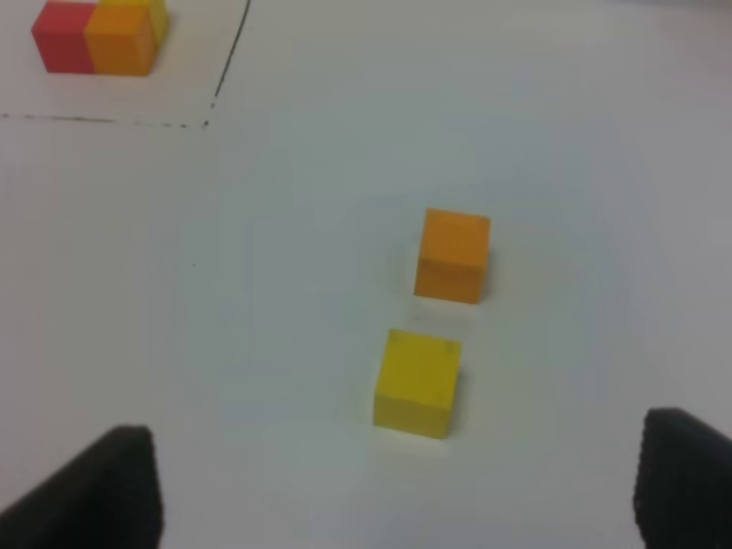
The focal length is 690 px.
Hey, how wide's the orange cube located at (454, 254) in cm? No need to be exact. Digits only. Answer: 4
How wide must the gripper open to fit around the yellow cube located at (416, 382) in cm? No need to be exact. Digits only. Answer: 4
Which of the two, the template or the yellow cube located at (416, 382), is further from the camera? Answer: template
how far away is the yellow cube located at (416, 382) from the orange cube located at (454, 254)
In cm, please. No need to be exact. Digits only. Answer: 9
